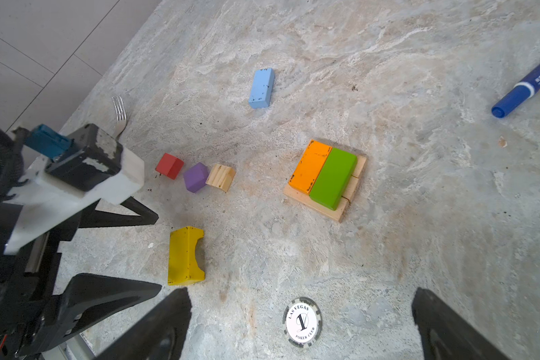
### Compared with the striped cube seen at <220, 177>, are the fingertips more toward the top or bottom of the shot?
Bottom.

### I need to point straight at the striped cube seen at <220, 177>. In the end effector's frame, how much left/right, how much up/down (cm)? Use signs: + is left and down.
10.3, 5.9

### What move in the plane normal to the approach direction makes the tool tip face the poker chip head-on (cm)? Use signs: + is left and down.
-0.6, 14.0

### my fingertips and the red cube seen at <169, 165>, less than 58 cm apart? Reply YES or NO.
YES.

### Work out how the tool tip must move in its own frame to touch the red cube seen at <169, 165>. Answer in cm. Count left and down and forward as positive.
19.4, 6.1, 25.6

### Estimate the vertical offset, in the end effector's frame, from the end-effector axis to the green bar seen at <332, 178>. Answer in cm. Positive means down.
3.0

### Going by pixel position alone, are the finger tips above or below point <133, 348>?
Above.

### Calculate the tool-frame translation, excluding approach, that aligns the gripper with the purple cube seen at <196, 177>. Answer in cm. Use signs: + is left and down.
14.1, 6.4

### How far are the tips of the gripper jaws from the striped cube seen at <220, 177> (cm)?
24.5

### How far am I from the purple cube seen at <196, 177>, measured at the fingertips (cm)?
27.3

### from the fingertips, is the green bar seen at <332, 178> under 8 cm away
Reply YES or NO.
NO.

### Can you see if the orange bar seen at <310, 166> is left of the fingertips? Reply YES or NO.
NO.

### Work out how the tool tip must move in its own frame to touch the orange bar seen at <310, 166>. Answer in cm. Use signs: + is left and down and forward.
-1.5, 2.5, 17.4

